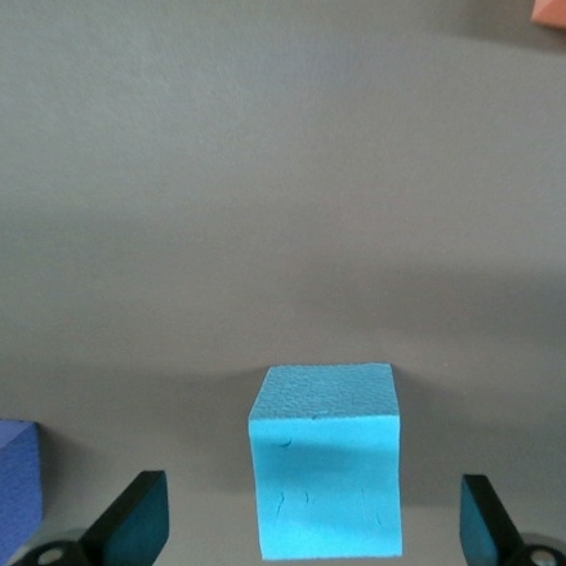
Operator: What advance is still needed to bring the fingertips level with the block located at (324, 423)?
Robot: 2.5cm
Operator: which direction should the robot hand go, and how much, to face the block located at (324, 423) straight on
Robot: right by 0.1cm and up by 1.2cm
